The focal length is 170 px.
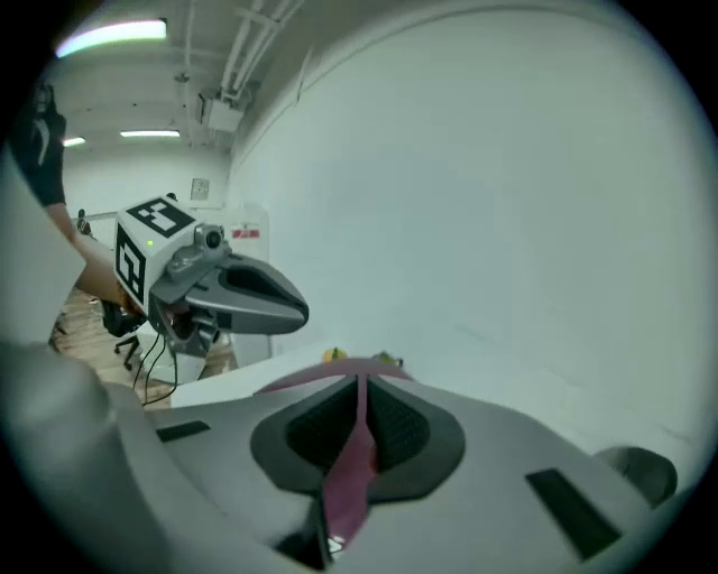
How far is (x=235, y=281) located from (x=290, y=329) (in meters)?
0.086

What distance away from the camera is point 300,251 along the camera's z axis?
811mm

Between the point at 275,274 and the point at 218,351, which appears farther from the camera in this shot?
the point at 218,351

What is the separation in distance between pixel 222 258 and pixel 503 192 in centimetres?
49.4

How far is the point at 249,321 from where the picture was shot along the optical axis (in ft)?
0.418

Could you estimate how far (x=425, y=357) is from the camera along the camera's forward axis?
16.85 inches

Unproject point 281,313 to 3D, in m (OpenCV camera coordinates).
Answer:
(-0.071, 0.020, 0.137)

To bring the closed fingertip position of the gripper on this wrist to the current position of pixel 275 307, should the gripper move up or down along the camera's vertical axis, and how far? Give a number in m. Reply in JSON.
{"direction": "up", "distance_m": 0.038}

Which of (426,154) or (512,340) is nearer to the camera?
(512,340)

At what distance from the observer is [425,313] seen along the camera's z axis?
16.64 inches

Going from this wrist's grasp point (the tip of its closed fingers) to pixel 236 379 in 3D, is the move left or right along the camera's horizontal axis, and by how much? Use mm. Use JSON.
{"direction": "left", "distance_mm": 364}

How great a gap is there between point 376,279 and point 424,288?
157mm

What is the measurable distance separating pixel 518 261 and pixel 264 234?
1.344m

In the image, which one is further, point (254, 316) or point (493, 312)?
point (493, 312)

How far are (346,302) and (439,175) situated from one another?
0.494m

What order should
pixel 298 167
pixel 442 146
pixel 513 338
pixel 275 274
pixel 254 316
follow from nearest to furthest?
pixel 254 316, pixel 275 274, pixel 513 338, pixel 442 146, pixel 298 167

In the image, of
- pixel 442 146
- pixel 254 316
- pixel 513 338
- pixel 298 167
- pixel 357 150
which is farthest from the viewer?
pixel 298 167

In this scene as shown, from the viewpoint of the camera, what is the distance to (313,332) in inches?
31.31

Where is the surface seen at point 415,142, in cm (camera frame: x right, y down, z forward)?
(14.6, -41.2, 37.1)

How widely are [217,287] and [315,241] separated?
0.636m

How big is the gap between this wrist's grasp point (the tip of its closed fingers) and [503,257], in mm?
372

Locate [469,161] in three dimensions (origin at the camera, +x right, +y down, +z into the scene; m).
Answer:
(0.247, -0.300, 0.298)

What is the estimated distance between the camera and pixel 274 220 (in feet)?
3.341

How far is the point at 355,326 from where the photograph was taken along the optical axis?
600 millimetres

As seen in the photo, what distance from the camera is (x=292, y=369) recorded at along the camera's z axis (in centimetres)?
47.7

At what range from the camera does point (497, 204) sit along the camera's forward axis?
0.922ft

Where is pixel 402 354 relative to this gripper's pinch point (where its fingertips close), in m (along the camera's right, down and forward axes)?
(0.123, 0.138, 0.372)
